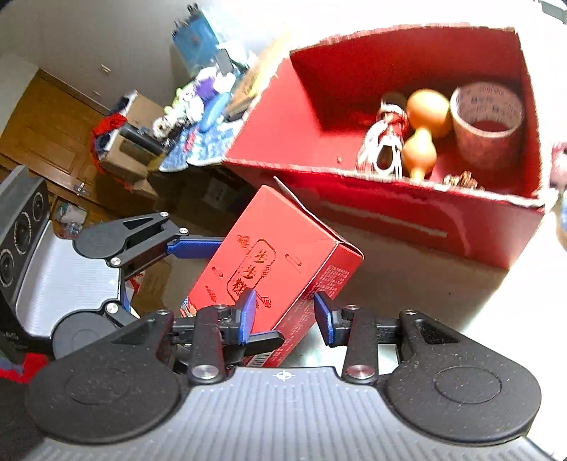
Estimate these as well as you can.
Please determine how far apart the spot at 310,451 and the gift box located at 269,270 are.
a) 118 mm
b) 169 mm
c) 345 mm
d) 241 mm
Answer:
a) 118 mm
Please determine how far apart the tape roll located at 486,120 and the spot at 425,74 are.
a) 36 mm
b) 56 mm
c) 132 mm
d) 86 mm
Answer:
d) 86 mm
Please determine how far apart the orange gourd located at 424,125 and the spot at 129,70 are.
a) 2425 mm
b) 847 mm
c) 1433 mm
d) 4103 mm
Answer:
c) 1433 mm
